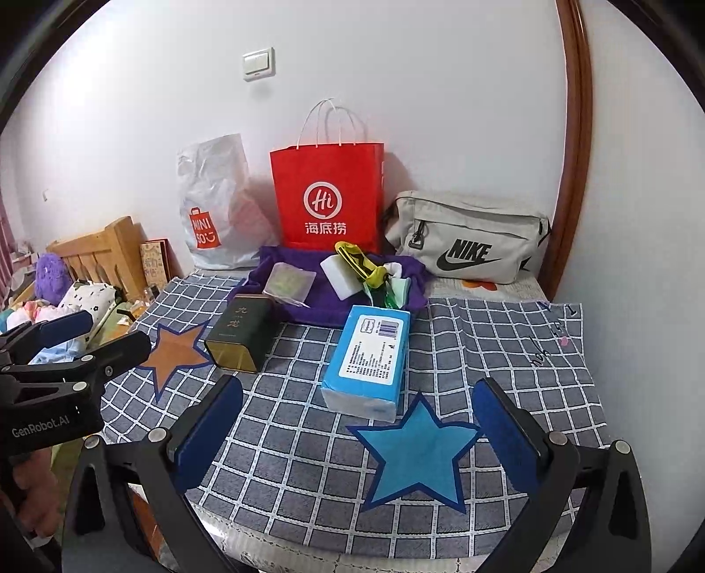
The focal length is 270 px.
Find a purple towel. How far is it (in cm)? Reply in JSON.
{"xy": [317, 300], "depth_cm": 51.6}
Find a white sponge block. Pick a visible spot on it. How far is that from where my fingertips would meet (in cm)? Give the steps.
Where the fingertips would meet: pixel (360, 374), depth ~ 12.9 cm
White sponge block: pixel (342, 276), depth ~ 48.2 cm
Ahead = object depth - fingertip depth = 48.2 - 12.9 = 35.3 cm
Right of the fingertips ~ -2.9 cm
Down from the fingertips ~ -7.9 cm
Total distance = sqrt(ahead**2 + right**2 + down**2) = sqrt(35.3**2 + (-2.9)**2 + (-7.9)**2) = 36.3 cm
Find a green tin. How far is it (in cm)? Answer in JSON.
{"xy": [240, 337], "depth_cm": 35.3}
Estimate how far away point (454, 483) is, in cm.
23.7
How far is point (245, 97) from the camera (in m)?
0.52
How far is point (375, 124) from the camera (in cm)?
53.8
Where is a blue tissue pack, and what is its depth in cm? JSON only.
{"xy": [368, 359], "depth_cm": 32.8}
